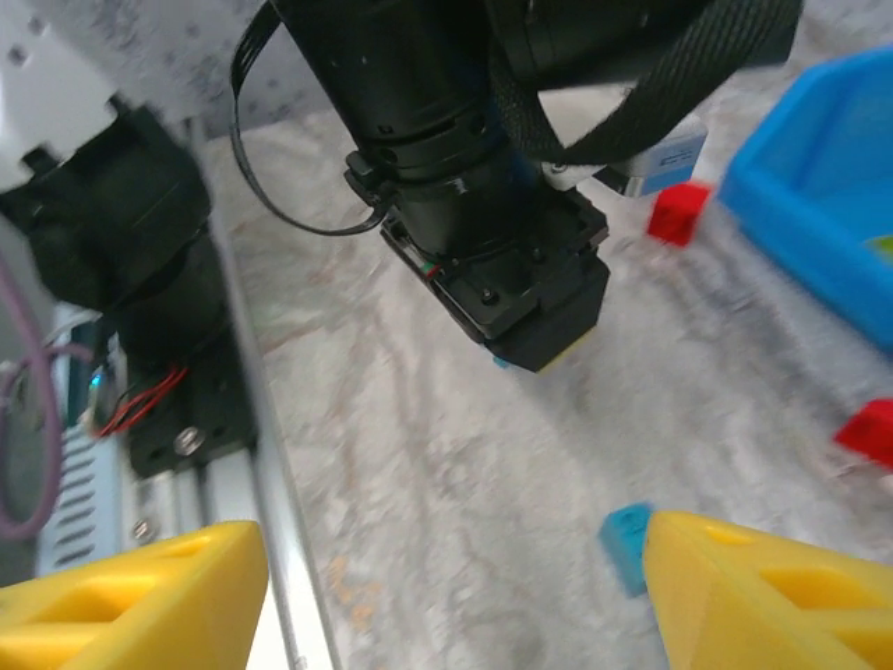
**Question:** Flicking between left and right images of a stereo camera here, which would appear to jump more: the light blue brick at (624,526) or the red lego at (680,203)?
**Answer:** The light blue brick.

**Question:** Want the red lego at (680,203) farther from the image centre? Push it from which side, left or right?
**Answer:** Left.

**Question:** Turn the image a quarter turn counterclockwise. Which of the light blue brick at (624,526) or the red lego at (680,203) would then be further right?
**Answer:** The light blue brick.

